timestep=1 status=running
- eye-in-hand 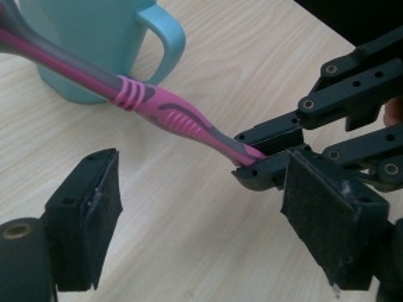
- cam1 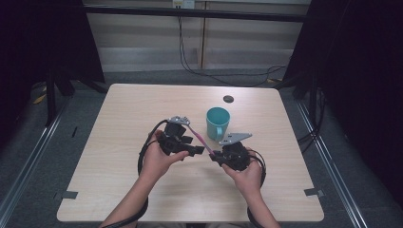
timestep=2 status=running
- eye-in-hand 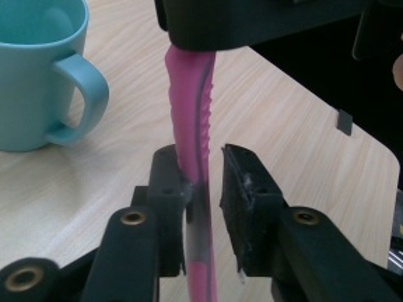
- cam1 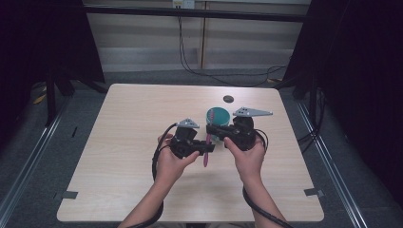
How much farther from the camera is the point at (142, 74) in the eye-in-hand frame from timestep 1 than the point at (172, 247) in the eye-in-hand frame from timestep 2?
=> 19 cm
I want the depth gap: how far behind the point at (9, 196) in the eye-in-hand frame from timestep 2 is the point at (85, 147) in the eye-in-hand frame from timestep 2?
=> about 5 cm
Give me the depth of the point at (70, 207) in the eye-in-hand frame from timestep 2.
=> about 20 cm
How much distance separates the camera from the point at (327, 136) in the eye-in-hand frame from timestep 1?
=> about 32 cm
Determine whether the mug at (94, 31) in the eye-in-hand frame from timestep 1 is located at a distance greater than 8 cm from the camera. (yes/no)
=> yes
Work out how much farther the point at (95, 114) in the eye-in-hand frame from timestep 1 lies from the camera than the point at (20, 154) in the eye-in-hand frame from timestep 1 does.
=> about 4 cm
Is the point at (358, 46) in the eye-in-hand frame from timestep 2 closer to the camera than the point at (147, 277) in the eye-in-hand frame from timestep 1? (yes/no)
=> yes
